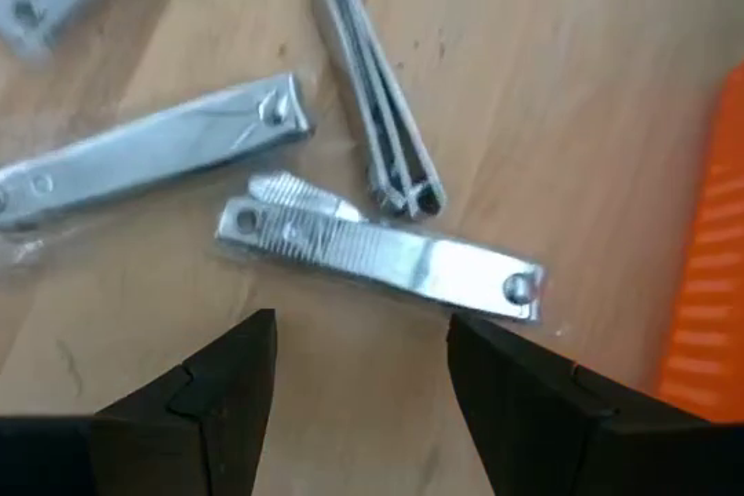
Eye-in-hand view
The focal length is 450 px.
Looking at this wrist-camera photo, should the end effector go up or down to be pointed right at the silvery metal strip at (245, 119)?
=> Looks like up.
I need to know whether the orange bin at (707, 365) is less than 0.039m from the hand's fingertips. Answer yes or no.
=> no
gripper to the silvery metal strip at (245, 119): go left or go right?
=> I'm going with left.
Find the depth of the silvery metal strip at (245, 119). In m, please. A rough figure will do.
=> Maybe 0.11m.
